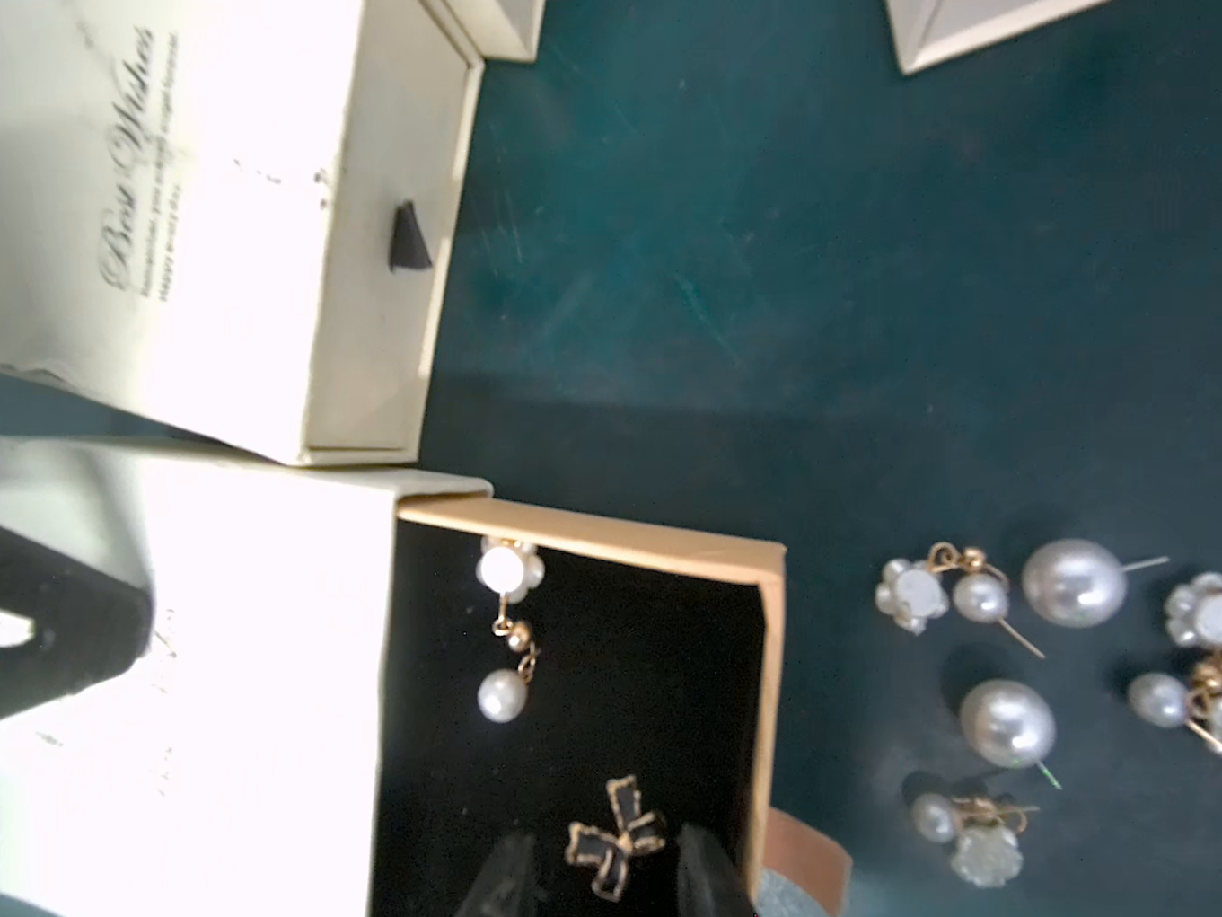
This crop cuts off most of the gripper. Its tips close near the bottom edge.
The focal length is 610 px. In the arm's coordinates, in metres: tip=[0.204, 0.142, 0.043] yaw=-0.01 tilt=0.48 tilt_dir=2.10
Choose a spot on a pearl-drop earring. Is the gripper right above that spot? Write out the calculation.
Pearl-drop earring: at (1071, 574)
Spot straight below the gripper: (627, 776)
Gap right in the image: about 0.076 m
Gap up in the image: about 0.045 m
Image right, in the arm's axes = (cos(yaw), sin(yaw)) = (cos(-0.01), sin(-0.01)) = (1.000, -0.010)
Image up, in the arm's axes = (-sin(yaw), cos(yaw)) = (0.010, 1.000)
Move = gap right * image right + gap up * image up = 0.076 * (1.000, -0.010) + 0.045 * (0.010, 1.000) = (0.076, 0.044) m
New position = tip + move = (0.204, 0.142) + (0.076, 0.044) = (0.280, 0.186) m
Distance to move = sqrt(0.076^2 + 0.044^2) = 0.088 m
Lined up (within 0.02 m)? 0.088 >= 0.02, so no
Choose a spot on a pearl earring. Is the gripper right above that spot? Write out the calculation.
Pearl earring: at (981, 824)
Spot straight below the gripper: (627, 776)
Gap right in the image: about 0.067 m
Gap up in the image: about 0.000 m
Image right, in the arm's axes = (cos(yaw), sin(yaw)) = (cos(-0.01), sin(-0.01)) = (1.000, -0.010)
Image up, in the arm's axes = (-sin(yaw), cos(yaw)) = (0.010, 1.000)
Move = gap right * image right + gap up * image up = 0.067 * (1.000, -0.010) + 0.000 * (0.010, 1.000) = (0.067, -0.001) m
New position = tip + move = (0.204, 0.142) + (0.067, -0.001) = (0.271, 0.141) m
Distance to move = sqrt(0.067^2 + (-0.001)^2) = 0.067 m
Lined up (within 0.02 m)? 0.067 >= 0.02, so no
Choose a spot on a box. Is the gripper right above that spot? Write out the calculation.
Box: at (215, 199)
Spot straight below the gripper: (627, 776)
Gap right in the image: about -0.064 m
Gap up in the image: about 0.102 m
Image right, in the arm's axes = (cos(yaw), sin(yaw)) = (cos(-0.01), sin(-0.01)) = (1.000, -0.010)
Image up, in the arm's axes = (-sin(yaw), cos(yaw)) = (0.010, 1.000)
Move = gap right * image right + gap up * image up = -0.064 * (1.000, -0.010) + 0.102 * (0.010, 1.000) = (-0.063, 0.103) m
New position = tip + move = (0.204, 0.142) + (-0.063, 0.103) = (0.141, 0.245) m
Distance to move = sqrt((-0.063)^2 + 0.103^2) = 0.121 m
Lined up (within 0.02 m)? 0.121 >= 0.02, so no
